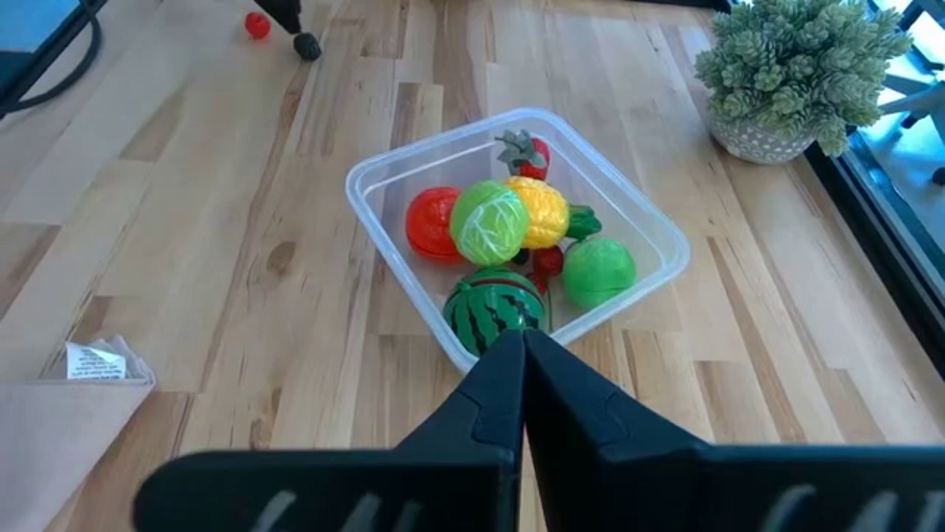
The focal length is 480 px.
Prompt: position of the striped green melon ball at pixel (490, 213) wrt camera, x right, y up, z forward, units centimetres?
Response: (0.9, 3.3, 28.4)

